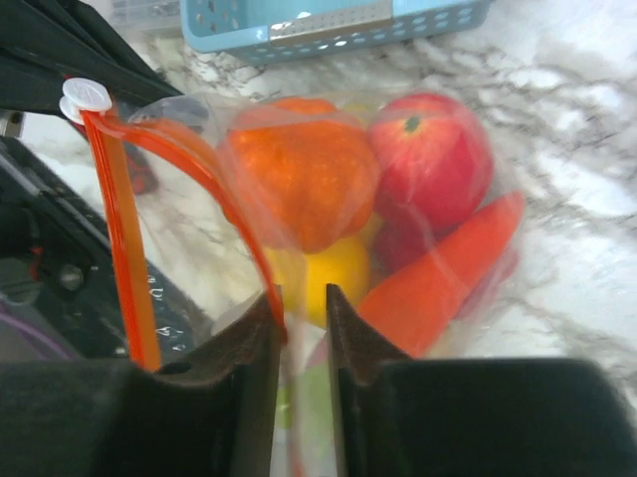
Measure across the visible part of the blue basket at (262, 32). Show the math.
Physical span ≈ 18.9 cm
Opposite edges: (183, 32), (448, 32)
Span in the image = 448 - 183 = 265 px
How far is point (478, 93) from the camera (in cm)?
28.9
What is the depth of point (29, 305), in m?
0.467
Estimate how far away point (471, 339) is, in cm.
31.2
